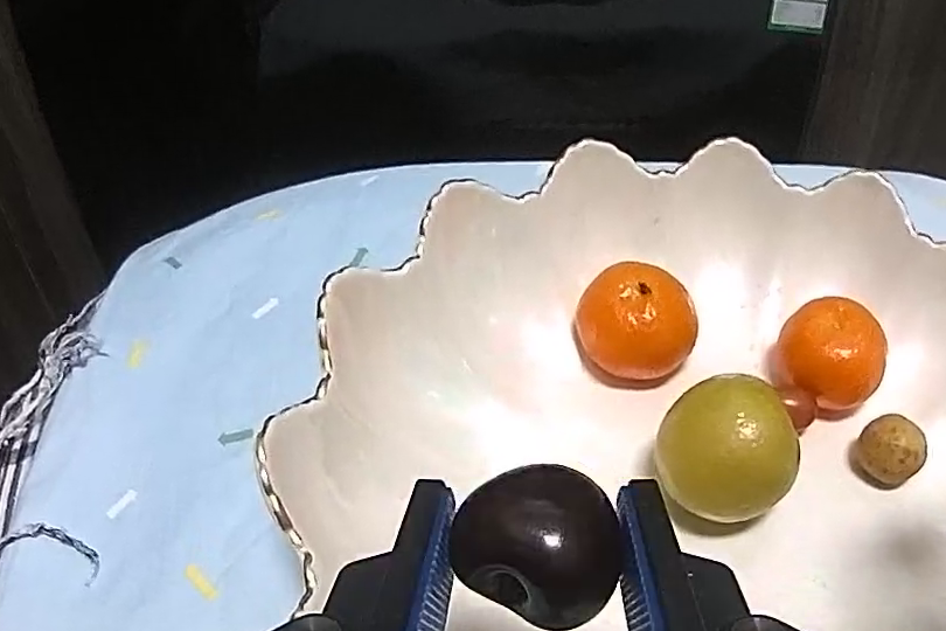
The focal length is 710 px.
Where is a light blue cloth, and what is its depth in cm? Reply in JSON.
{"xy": [171, 366], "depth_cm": 28.0}
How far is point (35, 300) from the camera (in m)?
0.492
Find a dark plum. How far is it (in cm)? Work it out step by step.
Position in the image: (538, 547)
Edge pixels: (467, 498), (615, 582)
Size in pixels = sqrt((615 - 467)^2 + (582 - 498)^2) = 170 px
Real size: about 2.7 cm
Distance from the camera = focal length * real size / size in pixels = 710 * 2.7 / 170 = 11.3 cm
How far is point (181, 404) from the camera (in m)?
0.266
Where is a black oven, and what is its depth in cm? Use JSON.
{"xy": [416, 15], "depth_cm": 43.3}
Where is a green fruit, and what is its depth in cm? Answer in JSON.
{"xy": [728, 448], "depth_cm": 20.7}
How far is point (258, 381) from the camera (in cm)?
27.8
